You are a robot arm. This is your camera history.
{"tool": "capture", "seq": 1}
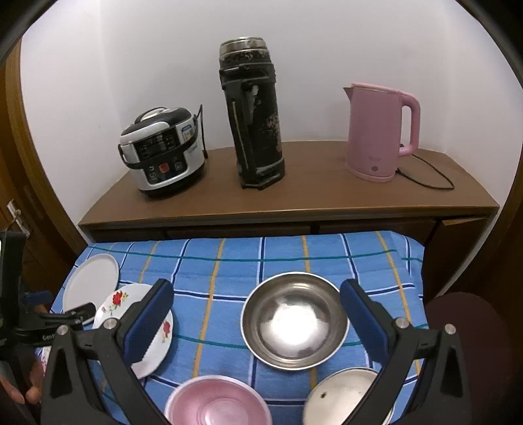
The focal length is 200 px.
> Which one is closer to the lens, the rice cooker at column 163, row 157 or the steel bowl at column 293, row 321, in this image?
steel bowl
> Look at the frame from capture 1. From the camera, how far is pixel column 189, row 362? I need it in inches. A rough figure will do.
9
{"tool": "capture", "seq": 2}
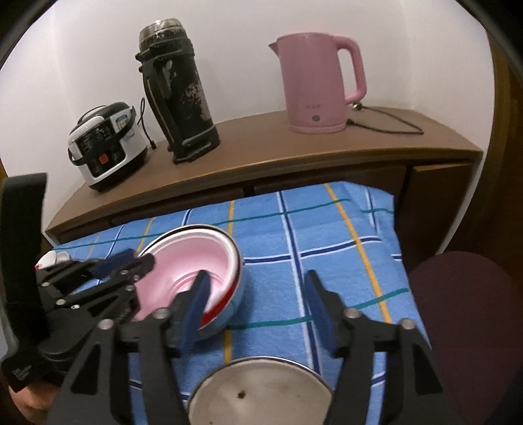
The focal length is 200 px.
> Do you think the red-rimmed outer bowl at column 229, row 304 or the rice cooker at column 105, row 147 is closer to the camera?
red-rimmed outer bowl
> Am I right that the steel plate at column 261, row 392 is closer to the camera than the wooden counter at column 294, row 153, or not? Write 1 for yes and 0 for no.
1
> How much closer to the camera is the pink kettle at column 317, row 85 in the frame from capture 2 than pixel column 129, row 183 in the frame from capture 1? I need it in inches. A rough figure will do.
11
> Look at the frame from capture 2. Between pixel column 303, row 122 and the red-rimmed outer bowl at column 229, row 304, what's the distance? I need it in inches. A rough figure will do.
15
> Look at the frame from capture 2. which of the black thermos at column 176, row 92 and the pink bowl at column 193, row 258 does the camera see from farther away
black thermos
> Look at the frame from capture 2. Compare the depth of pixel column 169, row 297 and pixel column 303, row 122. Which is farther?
pixel column 303, row 122
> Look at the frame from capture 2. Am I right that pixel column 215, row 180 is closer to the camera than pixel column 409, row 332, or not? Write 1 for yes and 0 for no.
0
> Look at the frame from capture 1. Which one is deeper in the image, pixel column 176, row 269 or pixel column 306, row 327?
pixel column 176, row 269
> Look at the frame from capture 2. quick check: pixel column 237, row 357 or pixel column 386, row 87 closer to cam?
pixel column 237, row 357
